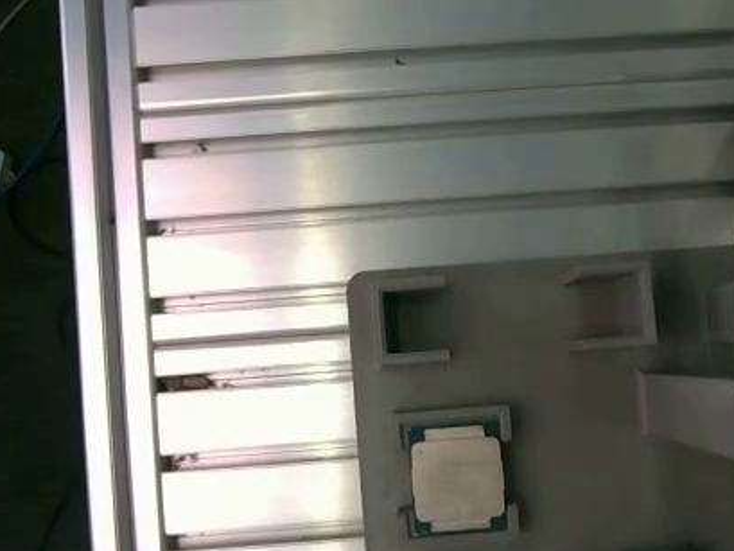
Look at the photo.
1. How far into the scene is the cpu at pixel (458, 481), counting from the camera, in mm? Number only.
327
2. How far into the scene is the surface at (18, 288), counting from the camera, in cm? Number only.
121.1
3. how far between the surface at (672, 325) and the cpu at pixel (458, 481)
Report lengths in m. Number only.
0.132
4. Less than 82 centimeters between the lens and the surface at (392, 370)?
yes
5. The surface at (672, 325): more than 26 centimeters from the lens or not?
yes
